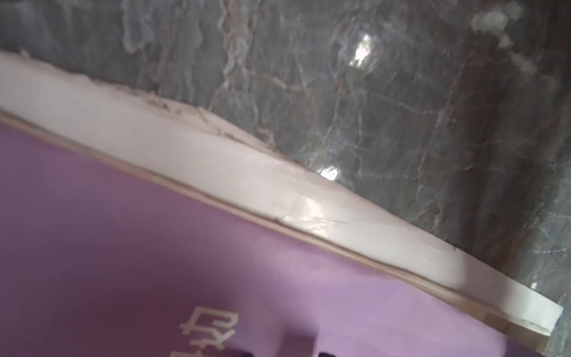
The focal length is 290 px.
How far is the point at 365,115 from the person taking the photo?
87 millimetres

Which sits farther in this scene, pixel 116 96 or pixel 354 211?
pixel 354 211

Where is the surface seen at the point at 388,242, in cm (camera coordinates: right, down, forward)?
(3.6, 2.1, 9.8)

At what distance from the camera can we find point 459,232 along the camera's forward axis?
0.356 ft

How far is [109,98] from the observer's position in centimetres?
6.6

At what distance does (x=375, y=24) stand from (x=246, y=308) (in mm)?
85

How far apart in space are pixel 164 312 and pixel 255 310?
0.086ft

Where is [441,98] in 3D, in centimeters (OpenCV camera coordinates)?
(5.0, -2.4, 9.4)

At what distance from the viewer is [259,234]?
0.081 metres

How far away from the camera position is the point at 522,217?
0.386 feet

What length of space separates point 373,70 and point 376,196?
36mm

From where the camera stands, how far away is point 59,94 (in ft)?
0.207

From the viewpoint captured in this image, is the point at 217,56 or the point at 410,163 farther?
the point at 410,163

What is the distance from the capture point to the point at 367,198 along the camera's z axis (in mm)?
93

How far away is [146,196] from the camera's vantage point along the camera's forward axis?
0.071 m

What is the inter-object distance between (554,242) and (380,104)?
0.378 ft

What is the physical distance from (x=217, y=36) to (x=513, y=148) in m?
0.110

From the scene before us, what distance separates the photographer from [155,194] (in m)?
0.071

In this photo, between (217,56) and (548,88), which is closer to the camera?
(217,56)

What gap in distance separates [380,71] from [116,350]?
0.105m

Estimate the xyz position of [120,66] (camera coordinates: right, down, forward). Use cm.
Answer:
(-3.6, -2.3, 6.6)
